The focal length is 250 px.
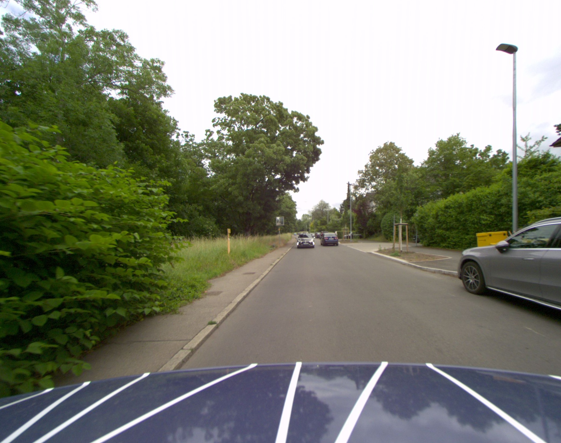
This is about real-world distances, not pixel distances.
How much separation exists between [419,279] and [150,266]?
7.72 meters

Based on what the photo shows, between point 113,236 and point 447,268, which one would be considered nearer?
point 113,236

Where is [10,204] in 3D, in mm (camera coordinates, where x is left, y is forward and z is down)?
(2212, 2298, -133)

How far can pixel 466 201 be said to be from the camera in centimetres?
1437

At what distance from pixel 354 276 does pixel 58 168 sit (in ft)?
27.1

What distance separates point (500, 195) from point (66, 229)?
55.2 ft

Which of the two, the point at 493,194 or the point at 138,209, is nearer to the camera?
the point at 138,209

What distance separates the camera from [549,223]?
8413 millimetres

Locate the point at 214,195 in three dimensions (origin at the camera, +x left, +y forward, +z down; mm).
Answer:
(7623, 31046, -3045)

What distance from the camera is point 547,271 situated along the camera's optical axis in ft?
11.7

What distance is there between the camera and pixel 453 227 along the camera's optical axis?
16190mm

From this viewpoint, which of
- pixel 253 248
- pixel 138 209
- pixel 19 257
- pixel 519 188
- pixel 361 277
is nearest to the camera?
pixel 19 257

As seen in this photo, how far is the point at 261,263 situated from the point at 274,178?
1524 centimetres

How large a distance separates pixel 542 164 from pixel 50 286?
2165cm

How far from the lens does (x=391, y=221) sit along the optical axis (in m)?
29.1

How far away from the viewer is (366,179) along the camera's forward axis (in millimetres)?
40430

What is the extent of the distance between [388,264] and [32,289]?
11.9 metres

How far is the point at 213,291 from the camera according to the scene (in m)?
7.27

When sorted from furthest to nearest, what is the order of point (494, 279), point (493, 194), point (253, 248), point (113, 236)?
point (253, 248) > point (493, 194) > point (494, 279) > point (113, 236)

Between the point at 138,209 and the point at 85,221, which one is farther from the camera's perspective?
the point at 138,209

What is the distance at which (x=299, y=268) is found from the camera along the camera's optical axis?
37.4 ft

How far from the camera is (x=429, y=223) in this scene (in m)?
19.0

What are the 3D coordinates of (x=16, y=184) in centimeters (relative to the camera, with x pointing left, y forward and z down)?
(224, 238, -31)
